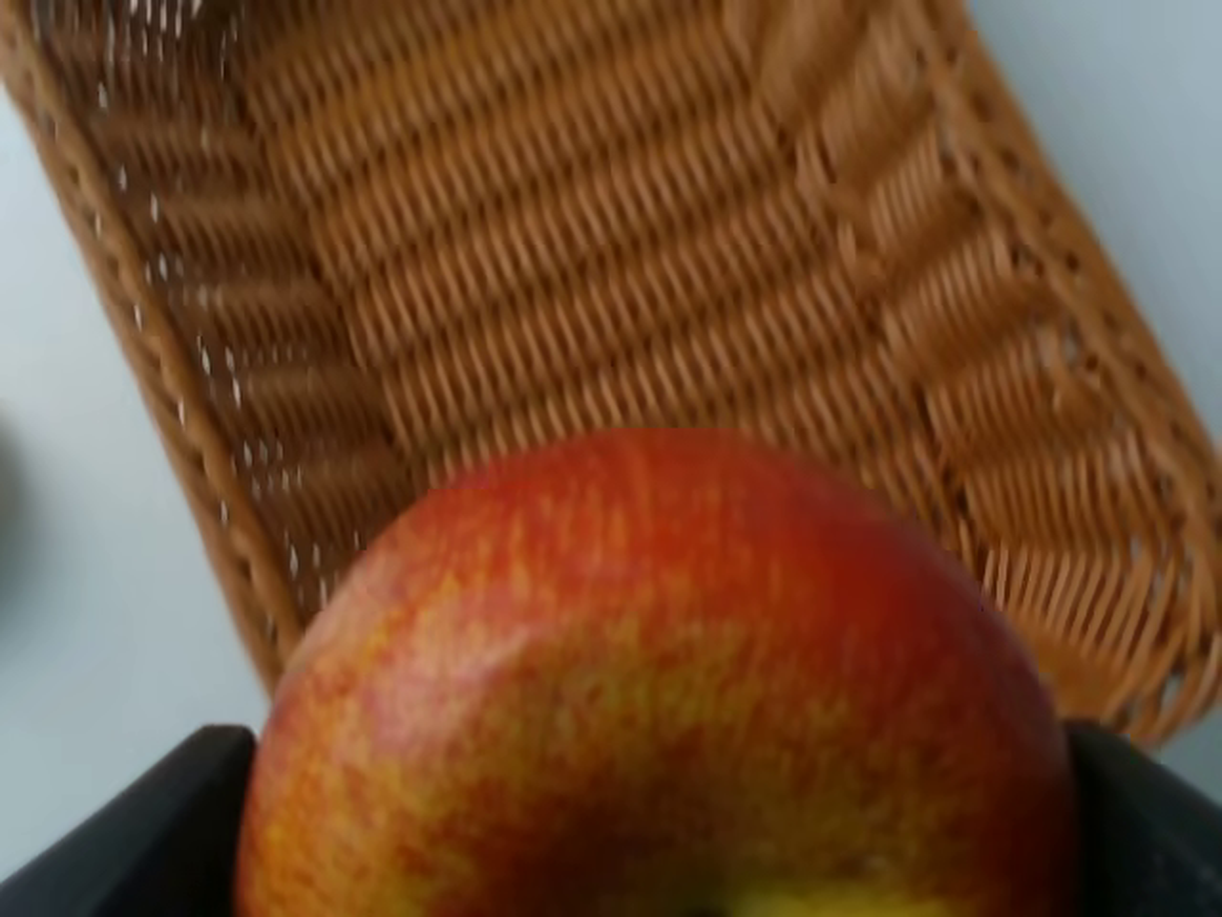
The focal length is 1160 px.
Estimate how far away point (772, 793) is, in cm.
8.6
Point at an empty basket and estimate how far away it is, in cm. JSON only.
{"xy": [575, 251], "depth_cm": 31.0}
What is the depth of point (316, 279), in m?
0.313
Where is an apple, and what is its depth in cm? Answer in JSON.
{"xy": [659, 690], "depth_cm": 8.4}
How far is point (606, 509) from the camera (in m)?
0.092
